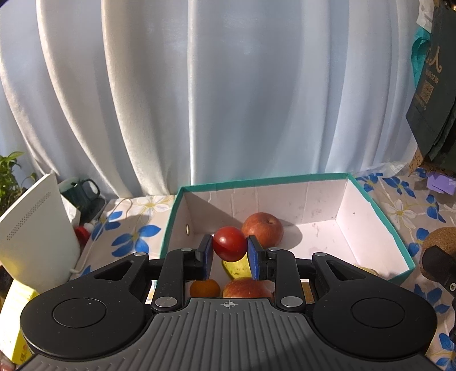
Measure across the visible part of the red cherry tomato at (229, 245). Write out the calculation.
True size ~ 2.4 cm
Opposite edges: (229, 226), (229, 262)
Size in pixels = 262 - 226 = 36 px
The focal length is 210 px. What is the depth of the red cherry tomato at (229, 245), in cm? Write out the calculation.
Distance = focal length * true size / size in pixels = 210 * 2.4 / 36 = 14.0 cm
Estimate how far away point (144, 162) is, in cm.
42.7
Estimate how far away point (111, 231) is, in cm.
40.5
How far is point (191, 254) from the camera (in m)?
0.100
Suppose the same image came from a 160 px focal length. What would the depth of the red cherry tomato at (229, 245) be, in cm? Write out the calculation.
Distance = focal length * true size / size in pixels = 160 * 2.4 / 36 = 10.7 cm
